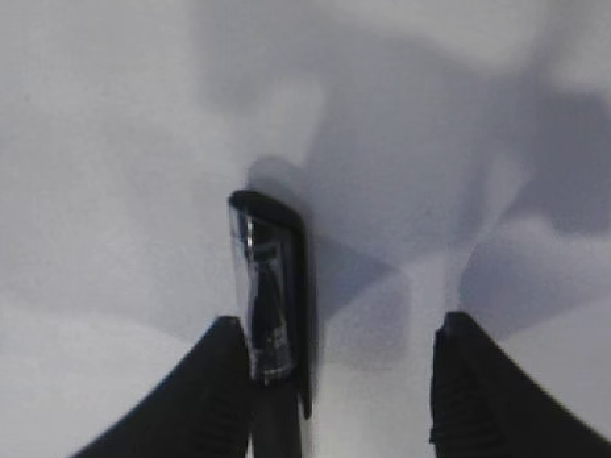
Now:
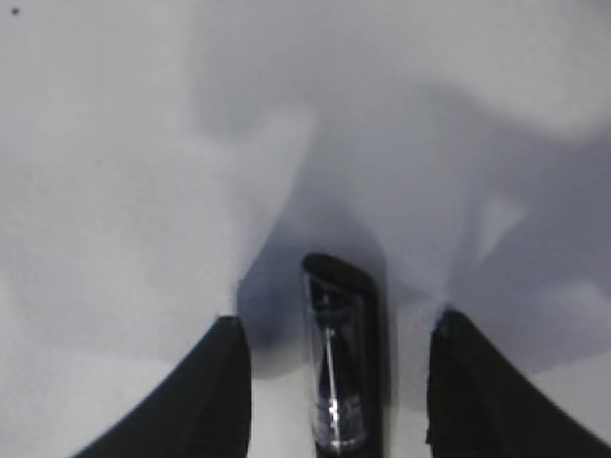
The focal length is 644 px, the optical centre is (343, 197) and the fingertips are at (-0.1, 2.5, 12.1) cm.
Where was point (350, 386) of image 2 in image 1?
[278, 316]
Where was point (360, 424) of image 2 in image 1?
[287, 354]
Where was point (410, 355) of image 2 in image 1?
[339, 287]
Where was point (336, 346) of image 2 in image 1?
[265, 280]
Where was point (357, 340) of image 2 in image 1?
[284, 272]
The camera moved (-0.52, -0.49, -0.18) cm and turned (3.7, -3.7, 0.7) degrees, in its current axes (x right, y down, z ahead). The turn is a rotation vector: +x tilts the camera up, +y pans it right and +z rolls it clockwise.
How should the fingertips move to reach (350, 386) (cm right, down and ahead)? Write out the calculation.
Match in image 1: (278, 316)
Lens distortion: small
Corrected for the turn = (278, 316) rotated by (-3.7, 3.7, -0.7) degrees = (321, 360)
Disparity in x = 321 - 350 = -29 px
Pixels from centre = 321 - 343 = -22 px
Depth = (focal length · move right - pixels from centre · move ahead) / disparity = (644 · (-0.52) - (-22) · (-0.18)) / (-29) = (-334.88 - 3.96) / (-29) = -338.84 / (-29) = 11.7 cm
Right of the camera = (x - centre x) · depth / focal length = (350 - 343) · 11.7 / 644 = 0.1 cm
Down from the camera = (y - centre y) · depth / focal length = (386 - 197) · 11.7 / 644 = 3.4 cm
From the fingertips = (right, down, depth) - fingertips = (0.1, 3.4, 11.7) - (-0.1, 2.5, 12.1) = (0.2, 0.9, -0.4) cm
Between the fingers? yes
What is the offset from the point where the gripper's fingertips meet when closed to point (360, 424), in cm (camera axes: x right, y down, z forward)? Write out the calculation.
Match in image 1: (287, 354)
Lens distortion: small
Corrected for the turn = (287, 354) rotated by (-3.7, 3.7, -0.7) degrees = (330, 399)
Disparity in x = 330 - 360 = -30 px
Pixels from centre = 330 - 343 = -13 px
Depth = (focal length · move right - pixels from centre · move ahead) / disparity = (644 · (-0.52) - (-13) · (-0.18)) / (-30) = (-334.88 - 2.34) / (-30) = -337.22 / (-30) = 11.2 cm
Right of the camera = (x - centre x) · depth / focal length = (360 - 343) · 11.2 / 644 = 0.3 cm
Down from the camera = (y - centre y) · depth / focal length = (424 - 197) · 11.2 / 644 = 3.9 cm
From the fingertips = (right, down, depth) - fingertips = (0.3, 3.9, 11.2) - (-0.1, 2.5, 12.1) = (0.4, 1.4, -0.9) cm
Between the fingers? yes
